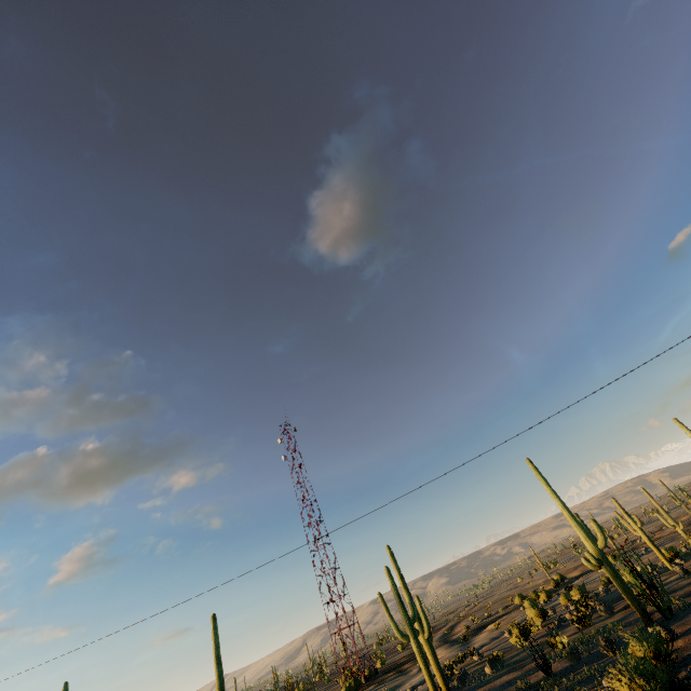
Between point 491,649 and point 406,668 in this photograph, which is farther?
point 406,668

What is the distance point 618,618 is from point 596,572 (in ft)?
172

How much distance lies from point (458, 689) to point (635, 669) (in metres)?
21.0

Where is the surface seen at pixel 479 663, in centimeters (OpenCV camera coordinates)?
(1217, 2879, 3128)

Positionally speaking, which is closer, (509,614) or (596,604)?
(596,604)

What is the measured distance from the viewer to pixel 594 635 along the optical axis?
23.0 m

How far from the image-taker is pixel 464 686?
2548cm

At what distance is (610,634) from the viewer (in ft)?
72.1

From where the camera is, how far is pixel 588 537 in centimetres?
2222

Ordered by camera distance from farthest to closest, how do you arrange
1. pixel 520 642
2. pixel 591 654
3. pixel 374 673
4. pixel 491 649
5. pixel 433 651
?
pixel 374 673 → pixel 491 649 → pixel 520 642 → pixel 433 651 → pixel 591 654

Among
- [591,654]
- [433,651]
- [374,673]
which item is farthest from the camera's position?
[374,673]

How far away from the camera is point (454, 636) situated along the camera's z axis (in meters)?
72.4

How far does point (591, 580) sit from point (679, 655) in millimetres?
58338

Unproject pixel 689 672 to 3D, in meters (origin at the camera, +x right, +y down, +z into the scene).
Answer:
(11.29, 10.72, 11.34)

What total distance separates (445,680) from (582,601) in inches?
736

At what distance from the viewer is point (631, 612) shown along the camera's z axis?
25.2 metres

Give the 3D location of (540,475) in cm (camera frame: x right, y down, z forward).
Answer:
(1408, 940, 2495)

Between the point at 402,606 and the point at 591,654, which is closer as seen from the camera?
the point at 591,654

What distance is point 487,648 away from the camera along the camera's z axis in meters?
39.7

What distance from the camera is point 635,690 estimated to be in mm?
10375

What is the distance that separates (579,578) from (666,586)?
189ft

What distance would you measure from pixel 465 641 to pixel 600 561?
53391mm

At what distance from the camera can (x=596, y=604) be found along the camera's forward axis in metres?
31.8
